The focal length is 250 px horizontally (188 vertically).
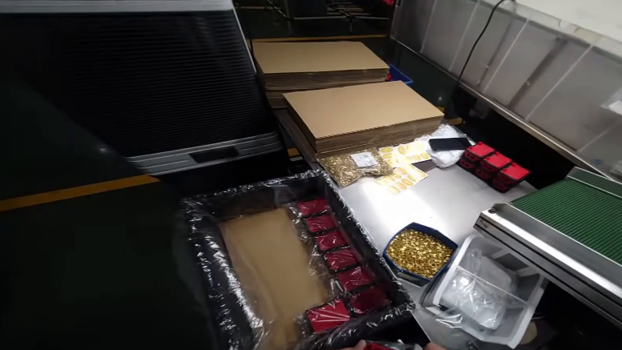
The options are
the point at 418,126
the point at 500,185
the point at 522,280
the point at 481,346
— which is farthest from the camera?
the point at 418,126

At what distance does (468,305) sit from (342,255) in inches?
14.19

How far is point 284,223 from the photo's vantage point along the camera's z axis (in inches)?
31.68

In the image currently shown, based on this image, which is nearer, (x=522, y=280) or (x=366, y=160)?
(x=522, y=280)

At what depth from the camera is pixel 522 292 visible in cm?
45.8

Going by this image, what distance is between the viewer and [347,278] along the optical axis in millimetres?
613

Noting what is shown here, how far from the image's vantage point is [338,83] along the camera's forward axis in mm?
1145

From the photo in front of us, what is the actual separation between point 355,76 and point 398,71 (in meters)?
0.27

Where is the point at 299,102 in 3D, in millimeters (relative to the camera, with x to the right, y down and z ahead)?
(-162, -1986, 5854)

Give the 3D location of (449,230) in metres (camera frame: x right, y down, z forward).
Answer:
(0.426, 0.224, 0.681)

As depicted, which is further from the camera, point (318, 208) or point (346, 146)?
point (346, 146)

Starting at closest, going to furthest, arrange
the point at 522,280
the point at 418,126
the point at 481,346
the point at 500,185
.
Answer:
the point at 481,346 < the point at 522,280 < the point at 500,185 < the point at 418,126

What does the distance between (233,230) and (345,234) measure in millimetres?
353

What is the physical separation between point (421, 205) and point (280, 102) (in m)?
0.77

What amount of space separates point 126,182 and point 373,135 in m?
1.30

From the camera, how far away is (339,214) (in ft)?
2.21

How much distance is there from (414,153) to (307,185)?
42.2cm

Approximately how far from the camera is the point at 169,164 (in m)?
1.31

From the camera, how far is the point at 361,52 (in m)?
1.18

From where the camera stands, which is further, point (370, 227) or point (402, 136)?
point (402, 136)

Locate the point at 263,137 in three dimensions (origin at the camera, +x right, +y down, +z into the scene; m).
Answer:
(-0.197, -0.215, 1.267)

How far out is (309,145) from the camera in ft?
2.93

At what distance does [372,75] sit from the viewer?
1106mm
